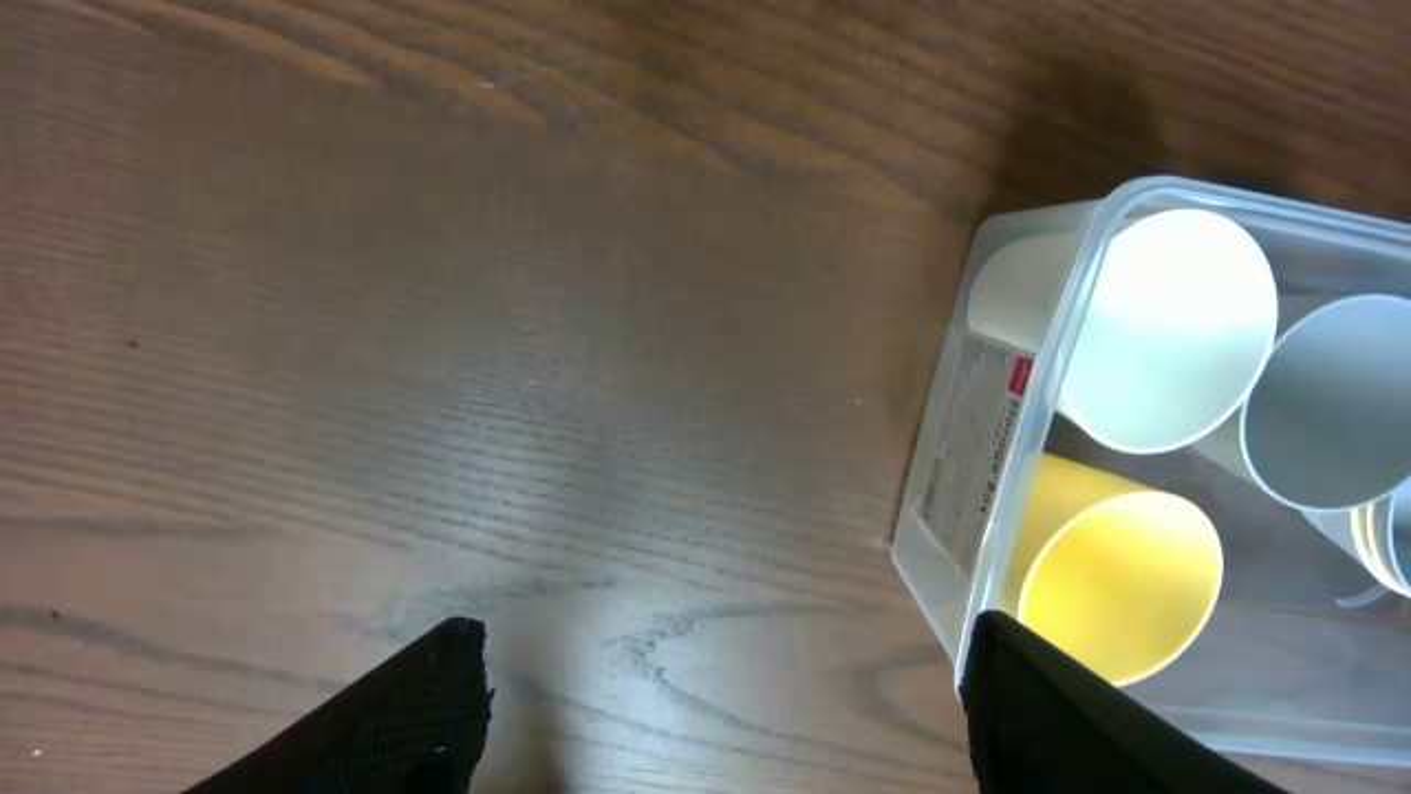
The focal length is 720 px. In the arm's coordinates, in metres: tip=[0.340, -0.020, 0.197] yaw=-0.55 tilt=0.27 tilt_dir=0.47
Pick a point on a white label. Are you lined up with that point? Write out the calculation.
White label: pixel (986, 387)
Spot straight below the gripper: (635, 367)
Gap right in the image ≈ 0.124 m
Gap up in the image ≈ 0.001 m
Image right, in the arm's axes = (cos(yaw), sin(yaw)) = (cos(-0.55), sin(-0.55)) = (0.853, -0.523)
Image up, in the arm's axes = (-sin(yaw), cos(yaw)) = (0.523, 0.853)
Move = gap right × image right + gap up × image up = 0.124 × (0.853, -0.523) + 0.001 × (0.523, 0.853) = (0.106, -0.064) m
Goal = tip + move = (0.340, -0.020) + (0.106, -0.064) = (0.446, -0.084) m
Distance to move = √(0.106² + (-0.064)²) = 0.124 m
Lined up (within 0.02 m)? 0.124 ≥ 0.02, so no
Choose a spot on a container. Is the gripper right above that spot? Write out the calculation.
Container: pixel (1286, 684)
Spot straight below the gripper: (635, 367)
Gap right in the image ≈ 0.348 m
Gap up in the image ≈ -0.181 m
Image right, in the arm's axes = (cos(yaw), sin(yaw)) = (cos(-0.55), sin(-0.55)) = (0.853, -0.523)
Image up, in the arm's axes = (-sin(yaw), cos(yaw)) = (0.523, 0.853)
Move = gap right × image right + gap up × image up = 0.348 × (0.853, -0.523) + (-0.181) × (0.523, 0.853) = (0.202, -0.336) m
Goal = tip + move = (0.340, -0.020) + (0.202, -0.336) = (0.542, -0.356) m
Distance to move = √(0.202² + (-0.336)²) = 0.392 m
Lined up (within 0.02 m)? 0.392 ≥ 0.02, so no
